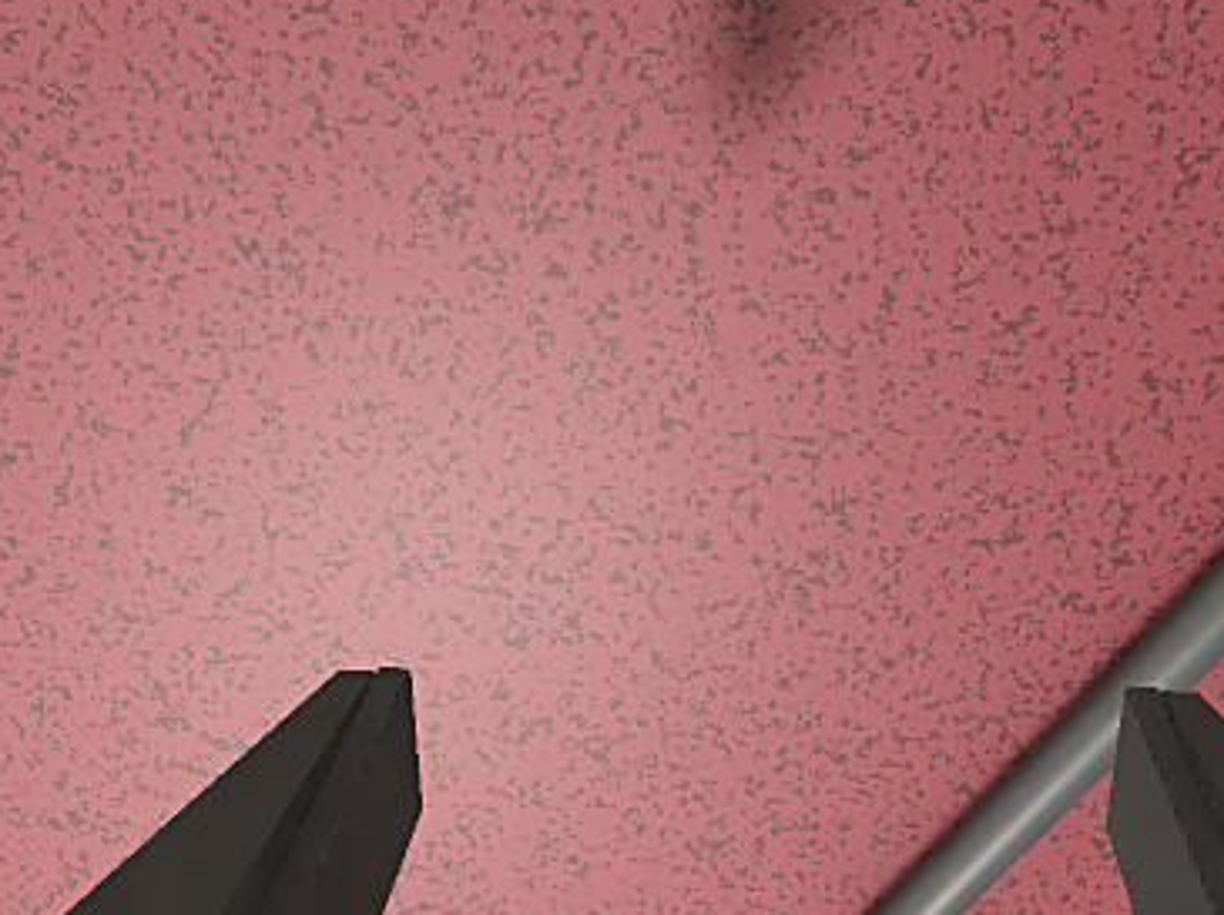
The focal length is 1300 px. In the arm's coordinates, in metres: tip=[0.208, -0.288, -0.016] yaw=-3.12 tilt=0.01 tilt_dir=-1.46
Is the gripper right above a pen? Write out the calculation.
Pen: pixel (1215, 615)
Spot straight below the gripper: (774, 408)
Offset right in the image: about 0.054 m
Offset up in the image: about -0.022 m
Image right, in the arm's axes = (cos(yaw), sin(yaw)) = (cos(-3.12), sin(-3.12)) = (-1.000, -0.022)
Image up, in the arm's axes = (-sin(yaw), cos(yaw)) = (0.022, -1.000)
Move = offset right * image right + offset up * image up = 0.054 * (-1.000, -0.022) + (-0.022) * (0.022, -1.000) = (-0.054, 0.021) m
New position = tip + move = (0.208, -0.288) + (-0.054, 0.021) = (0.154, -0.267) m
Length of the move = sqrt((-0.054)^2 + 0.021^2) = 0.058 m
Lined up (within 0.02 m)? 0.058 >= 0.02, so no
